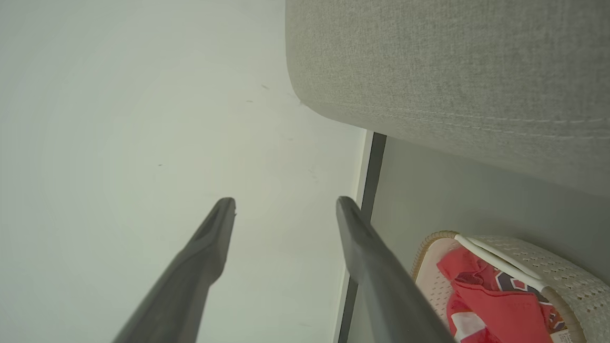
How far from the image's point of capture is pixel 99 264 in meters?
0.62

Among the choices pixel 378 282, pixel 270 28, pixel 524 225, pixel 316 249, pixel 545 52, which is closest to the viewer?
pixel 378 282

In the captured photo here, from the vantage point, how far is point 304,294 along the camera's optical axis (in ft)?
2.71

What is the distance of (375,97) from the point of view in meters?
0.23

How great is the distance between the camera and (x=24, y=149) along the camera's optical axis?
49.8 cm

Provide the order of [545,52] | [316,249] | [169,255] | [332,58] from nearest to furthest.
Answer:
[545,52] → [332,58] → [169,255] → [316,249]

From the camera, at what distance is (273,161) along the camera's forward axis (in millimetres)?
654

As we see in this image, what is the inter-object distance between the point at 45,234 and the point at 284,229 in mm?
597

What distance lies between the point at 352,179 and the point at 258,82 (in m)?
0.35

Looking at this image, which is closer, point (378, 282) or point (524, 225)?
point (378, 282)

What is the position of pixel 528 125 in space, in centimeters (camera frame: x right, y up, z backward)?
(10.5, 2.1, -12.2)

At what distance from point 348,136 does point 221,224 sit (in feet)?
2.03

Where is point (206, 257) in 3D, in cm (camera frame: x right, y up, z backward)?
(-3.2, -2.8, -7.9)

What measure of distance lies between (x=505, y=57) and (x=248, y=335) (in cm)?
99.0

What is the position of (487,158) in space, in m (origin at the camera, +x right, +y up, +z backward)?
(0.118, 0.009, -0.168)

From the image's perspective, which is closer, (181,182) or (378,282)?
(378,282)

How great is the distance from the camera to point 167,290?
6.5 centimetres

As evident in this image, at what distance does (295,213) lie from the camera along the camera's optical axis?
0.72 meters

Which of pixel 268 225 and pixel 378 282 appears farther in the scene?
pixel 268 225

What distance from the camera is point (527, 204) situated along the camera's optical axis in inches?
15.48

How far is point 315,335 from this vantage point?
35.72 inches

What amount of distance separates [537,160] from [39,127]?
0.77m
